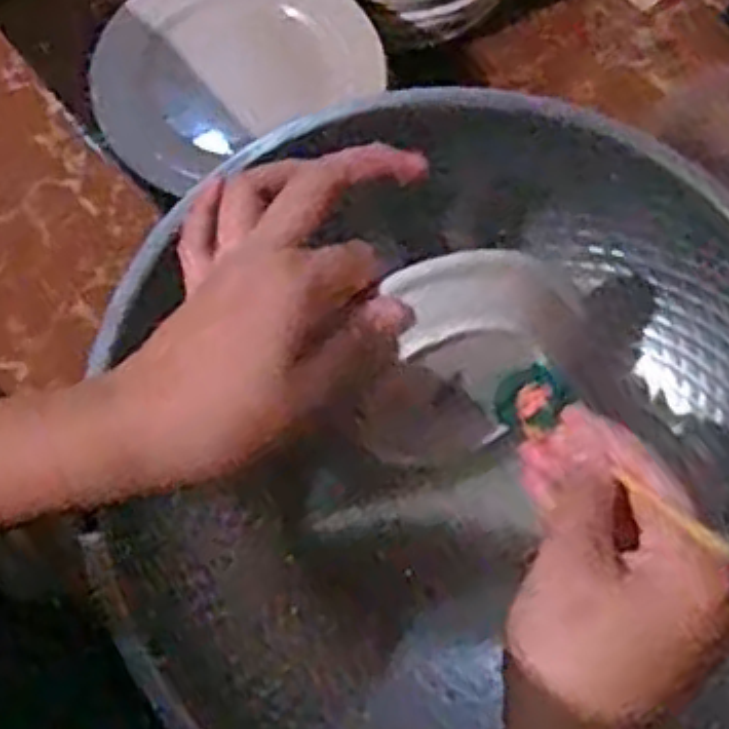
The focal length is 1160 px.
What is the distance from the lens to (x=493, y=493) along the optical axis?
55.7 centimetres

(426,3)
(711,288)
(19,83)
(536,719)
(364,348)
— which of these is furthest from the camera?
(426,3)

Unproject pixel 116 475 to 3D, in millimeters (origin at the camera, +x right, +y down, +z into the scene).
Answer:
(-89, 39, 421)

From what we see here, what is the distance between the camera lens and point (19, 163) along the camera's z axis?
60.8cm

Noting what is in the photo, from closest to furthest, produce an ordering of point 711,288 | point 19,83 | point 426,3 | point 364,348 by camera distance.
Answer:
point 364,348, point 711,288, point 19,83, point 426,3

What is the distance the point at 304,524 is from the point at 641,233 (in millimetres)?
209

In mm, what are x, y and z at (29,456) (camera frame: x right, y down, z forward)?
(-119, 32, 414)

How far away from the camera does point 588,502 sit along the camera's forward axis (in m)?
0.453

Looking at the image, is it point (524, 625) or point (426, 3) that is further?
point (426, 3)

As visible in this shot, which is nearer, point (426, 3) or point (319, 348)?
point (319, 348)

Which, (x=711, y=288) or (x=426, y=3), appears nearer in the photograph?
(x=711, y=288)

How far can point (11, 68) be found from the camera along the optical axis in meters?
0.626

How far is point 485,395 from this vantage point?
0.512 meters

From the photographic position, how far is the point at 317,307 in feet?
1.460

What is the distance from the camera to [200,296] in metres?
0.444

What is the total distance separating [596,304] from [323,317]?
177 millimetres

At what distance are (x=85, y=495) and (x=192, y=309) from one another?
7.9 cm

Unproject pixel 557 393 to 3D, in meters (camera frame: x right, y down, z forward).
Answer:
(0.078, 0.010, 0.496)

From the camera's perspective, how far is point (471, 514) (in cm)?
55.9

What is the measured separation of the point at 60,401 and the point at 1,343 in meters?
0.165

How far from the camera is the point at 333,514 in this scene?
22.18 inches

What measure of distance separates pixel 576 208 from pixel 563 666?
230 mm

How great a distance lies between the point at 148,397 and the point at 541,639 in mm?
158
